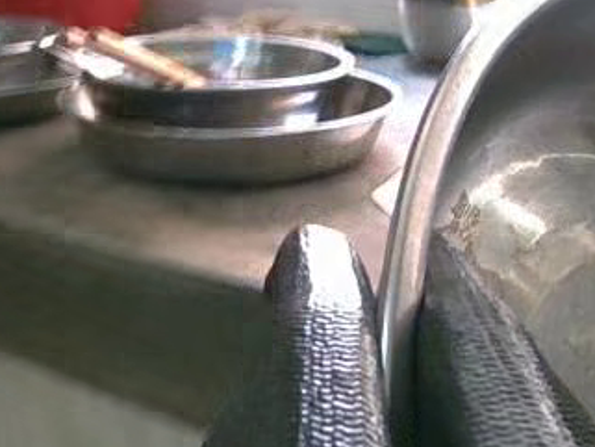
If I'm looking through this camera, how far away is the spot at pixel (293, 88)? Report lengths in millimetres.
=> 364 mm
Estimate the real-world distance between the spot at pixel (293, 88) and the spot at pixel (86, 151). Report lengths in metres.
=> 0.128 m
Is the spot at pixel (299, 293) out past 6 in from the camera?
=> no
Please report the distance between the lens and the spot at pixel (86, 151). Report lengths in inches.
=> 16.3 in
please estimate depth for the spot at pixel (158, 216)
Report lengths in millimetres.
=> 334 mm
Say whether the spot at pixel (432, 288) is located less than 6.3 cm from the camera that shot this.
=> no
